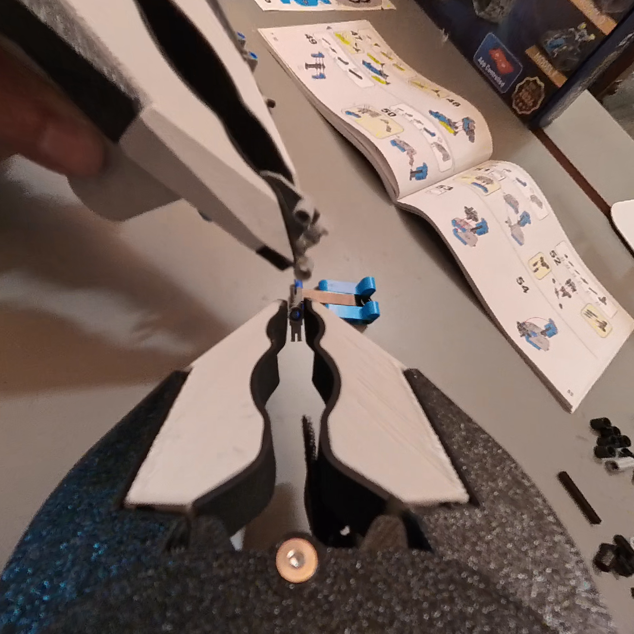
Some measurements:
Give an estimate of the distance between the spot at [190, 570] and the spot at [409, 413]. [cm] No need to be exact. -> 5 cm
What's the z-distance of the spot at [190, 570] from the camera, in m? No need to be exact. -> 0.05 m
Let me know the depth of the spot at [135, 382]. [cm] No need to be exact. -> 15 cm
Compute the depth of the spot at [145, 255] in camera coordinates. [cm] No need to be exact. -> 18 cm
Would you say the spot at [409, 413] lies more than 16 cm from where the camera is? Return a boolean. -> false
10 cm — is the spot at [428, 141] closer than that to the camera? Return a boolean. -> false
